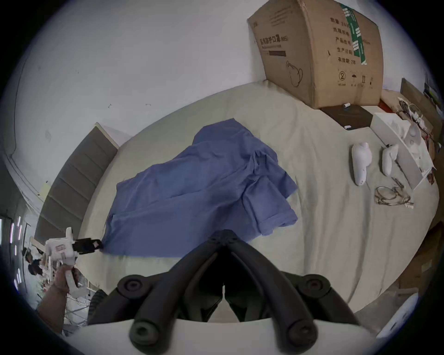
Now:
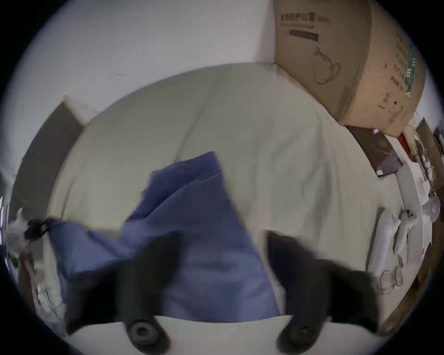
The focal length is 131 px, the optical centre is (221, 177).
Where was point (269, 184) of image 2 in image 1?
[268, 142]
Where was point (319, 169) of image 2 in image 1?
[295, 132]
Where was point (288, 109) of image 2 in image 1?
[276, 109]
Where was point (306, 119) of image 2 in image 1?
[286, 111]
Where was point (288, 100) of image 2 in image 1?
[275, 104]
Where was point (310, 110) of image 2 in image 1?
[290, 106]
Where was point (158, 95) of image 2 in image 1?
[191, 116]
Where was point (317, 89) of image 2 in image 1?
[296, 91]
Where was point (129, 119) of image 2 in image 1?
[174, 133]
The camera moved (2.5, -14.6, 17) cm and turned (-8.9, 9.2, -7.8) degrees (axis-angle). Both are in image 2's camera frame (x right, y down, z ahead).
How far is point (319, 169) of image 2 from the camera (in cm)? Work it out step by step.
Match in image 1: (295, 132)
Lens distortion: too large to triangulate
Depth by eye ~ 17.2 cm
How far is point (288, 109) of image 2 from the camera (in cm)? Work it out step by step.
Match in image 1: (276, 109)
Lens distortion: too large to triangulate
Depth by eye ~ 25.0 cm
